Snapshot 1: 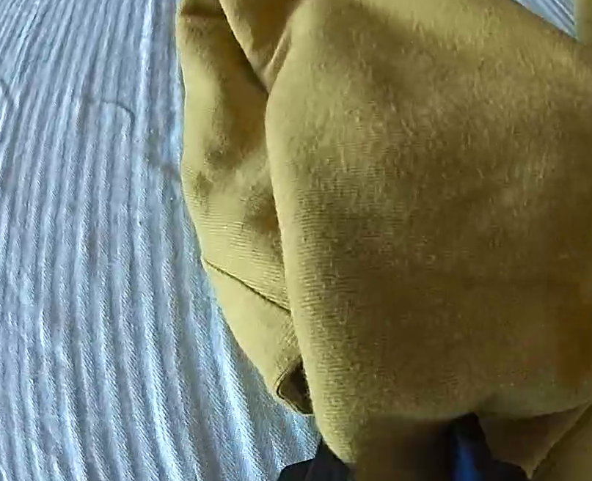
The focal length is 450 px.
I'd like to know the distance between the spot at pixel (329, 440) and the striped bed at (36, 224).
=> Around 13.7 cm
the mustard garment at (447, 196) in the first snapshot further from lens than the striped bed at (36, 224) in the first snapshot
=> No
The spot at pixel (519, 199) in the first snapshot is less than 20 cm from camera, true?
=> Yes
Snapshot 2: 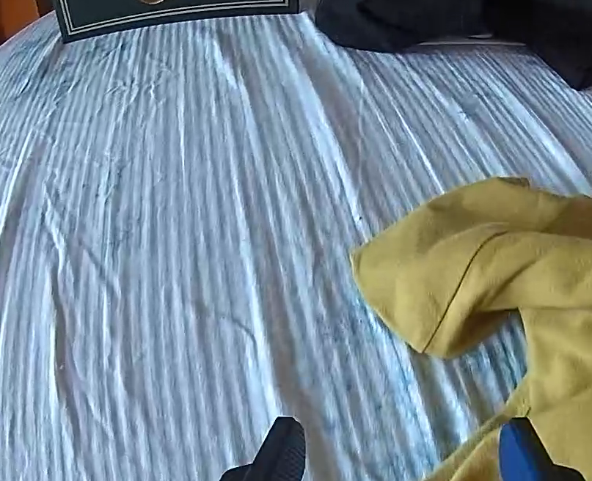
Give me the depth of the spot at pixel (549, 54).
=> Around 34.0 cm
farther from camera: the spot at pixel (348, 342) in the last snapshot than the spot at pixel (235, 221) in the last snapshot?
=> No
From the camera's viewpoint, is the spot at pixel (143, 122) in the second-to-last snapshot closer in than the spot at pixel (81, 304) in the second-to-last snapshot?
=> No
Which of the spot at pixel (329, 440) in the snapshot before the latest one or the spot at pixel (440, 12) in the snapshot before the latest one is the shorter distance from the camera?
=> The spot at pixel (329, 440) in the snapshot before the latest one
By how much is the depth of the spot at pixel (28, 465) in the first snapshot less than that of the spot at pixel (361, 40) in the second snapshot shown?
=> 22.5 cm
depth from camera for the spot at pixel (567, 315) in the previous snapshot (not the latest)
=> Around 9.9 cm
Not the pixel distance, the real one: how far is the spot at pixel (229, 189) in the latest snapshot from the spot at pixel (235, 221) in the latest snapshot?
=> Around 2.3 cm
